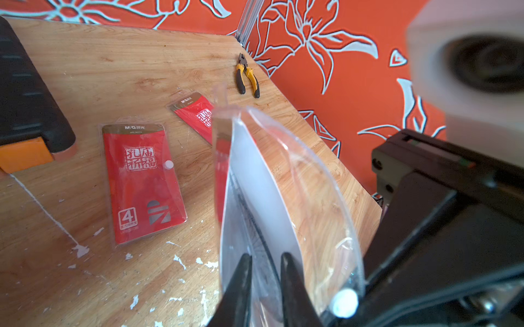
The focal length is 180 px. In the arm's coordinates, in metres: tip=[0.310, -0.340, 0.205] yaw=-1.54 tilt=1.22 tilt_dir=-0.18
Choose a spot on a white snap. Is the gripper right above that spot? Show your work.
White snap: pixel (344, 303)
Spot straight below the gripper: (190, 295)
Gap right in the picture ≈ 0.024 m
Gap up in the picture ≈ -0.017 m
Picture right, in the arm's axes = (cos(yaw), sin(yaw)) = (cos(-1.54), sin(-1.54)) = (0.031, -1.000)
Picture up, in the arm's axes = (-sin(yaw), cos(yaw)) = (1.000, 0.031)
Move = gap right × picture right + gap up × picture up = 0.024 × (0.031, -1.000) + (-0.017) × (1.000, 0.031) = (-0.016, -0.025) m
Goal = tip + move = (0.310, -0.340) + (-0.016, -0.025) = (0.294, -0.365) m
Length of the move = √((-0.016)² + (-0.025)²) = 0.030 m
Lined up (within 0.02 m)? 0.030 ≥ 0.02, so no
